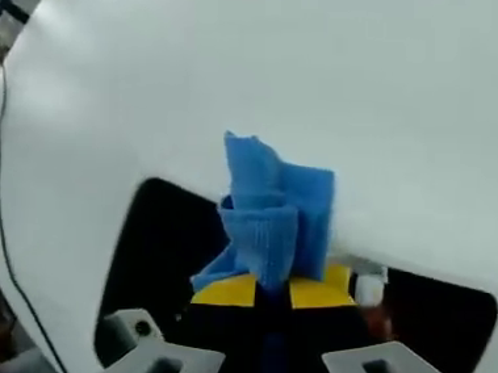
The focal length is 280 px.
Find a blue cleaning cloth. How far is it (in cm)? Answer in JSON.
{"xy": [275, 212], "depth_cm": 9.7}
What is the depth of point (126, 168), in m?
0.185
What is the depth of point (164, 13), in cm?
22.7
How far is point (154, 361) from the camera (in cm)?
5.2
